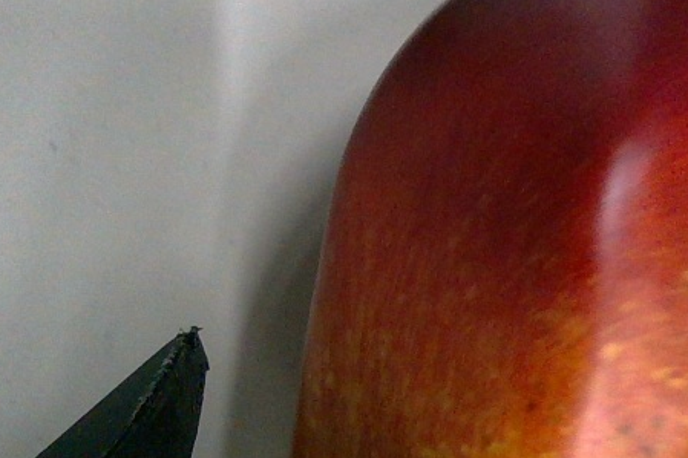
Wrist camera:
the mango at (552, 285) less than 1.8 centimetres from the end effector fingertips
no
